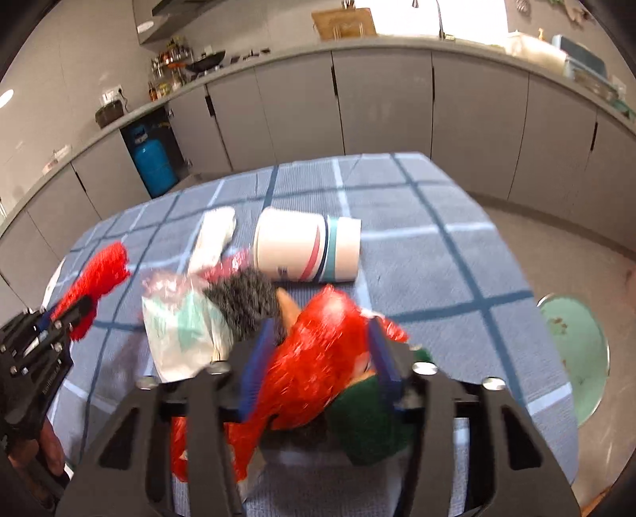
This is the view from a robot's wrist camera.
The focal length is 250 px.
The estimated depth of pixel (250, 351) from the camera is 8.5cm.
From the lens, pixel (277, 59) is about 86.4cm away.
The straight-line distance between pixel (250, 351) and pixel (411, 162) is 39.6cm.
